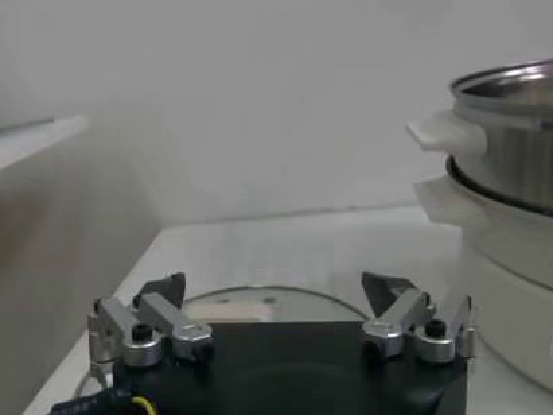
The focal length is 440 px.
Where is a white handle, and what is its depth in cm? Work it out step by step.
Location: (446, 134)
Edges: (409, 133), (485, 133)
Apparent span = 485 - 409 = 76 px
Real span: about 5.6 cm
Depth = focal length * real span / apparent span = 440 * 5.6 / 76 = 32.4 cm
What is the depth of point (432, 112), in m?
0.658
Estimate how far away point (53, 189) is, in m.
0.756
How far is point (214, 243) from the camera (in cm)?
66.0
